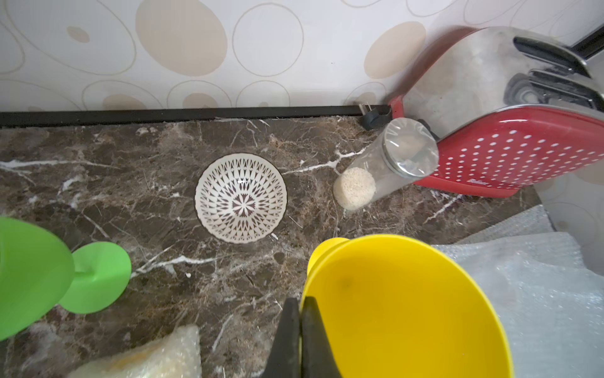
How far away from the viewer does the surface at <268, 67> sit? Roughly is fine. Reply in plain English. The camera is separated from the surface at <268, 67> by 341 mm.
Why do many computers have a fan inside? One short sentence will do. The fan blows away heat so the parts don't get too hot.
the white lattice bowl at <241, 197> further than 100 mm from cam Yep.
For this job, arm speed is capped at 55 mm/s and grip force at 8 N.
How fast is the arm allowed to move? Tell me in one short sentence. The arm may move at up to 55 mm/s.
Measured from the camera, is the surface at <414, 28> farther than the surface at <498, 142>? Yep.
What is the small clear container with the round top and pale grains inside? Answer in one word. Shaker
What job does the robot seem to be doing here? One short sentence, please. It seems to be moving a yellow cup over the countertop.
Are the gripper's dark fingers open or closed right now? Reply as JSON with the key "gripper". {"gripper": "closed"}
